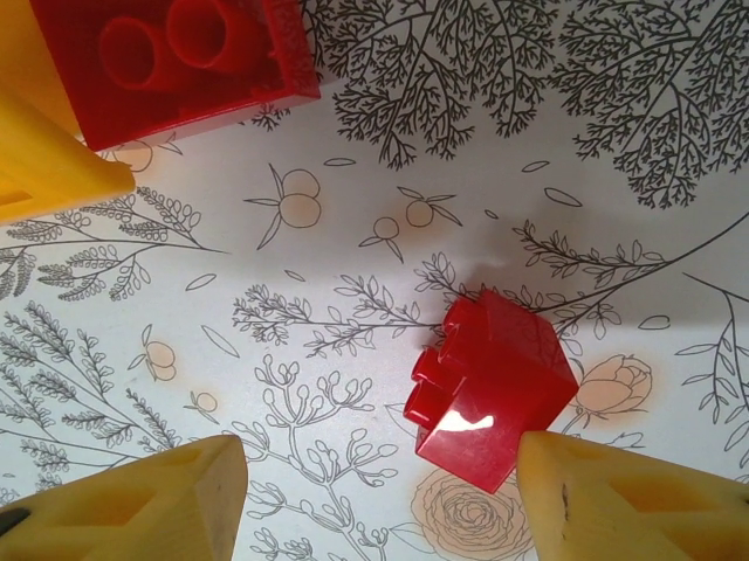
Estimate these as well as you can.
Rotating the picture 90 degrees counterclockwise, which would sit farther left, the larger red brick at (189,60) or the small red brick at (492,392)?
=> The larger red brick
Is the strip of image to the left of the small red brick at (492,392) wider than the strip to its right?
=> Yes
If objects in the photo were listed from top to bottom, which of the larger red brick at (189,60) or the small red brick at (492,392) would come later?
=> The small red brick
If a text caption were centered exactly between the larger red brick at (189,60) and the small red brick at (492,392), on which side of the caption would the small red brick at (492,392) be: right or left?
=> Right
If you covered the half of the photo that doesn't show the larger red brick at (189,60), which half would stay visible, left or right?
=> Left
